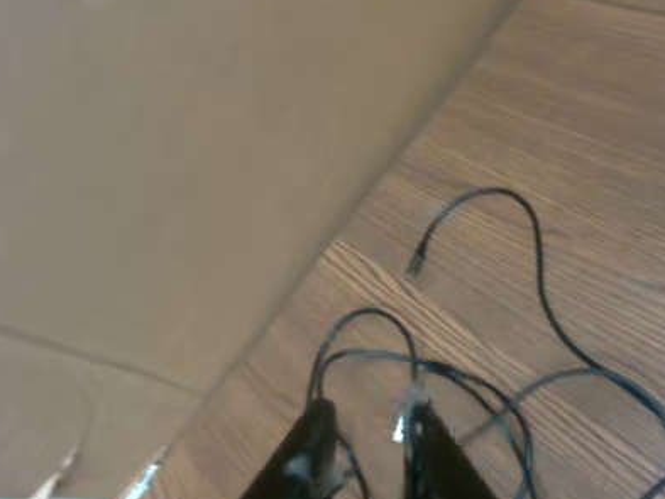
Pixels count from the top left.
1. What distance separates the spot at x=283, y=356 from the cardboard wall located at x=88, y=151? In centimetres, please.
28.4 cm
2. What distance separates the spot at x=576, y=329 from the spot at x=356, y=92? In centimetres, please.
31.0 cm
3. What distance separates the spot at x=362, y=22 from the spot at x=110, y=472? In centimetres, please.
52.7 cm
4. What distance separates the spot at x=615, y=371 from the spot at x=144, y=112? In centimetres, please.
42.5 cm
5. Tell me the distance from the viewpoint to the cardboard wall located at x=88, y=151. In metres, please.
0.432 m
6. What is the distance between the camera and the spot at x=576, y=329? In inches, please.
17.7 in
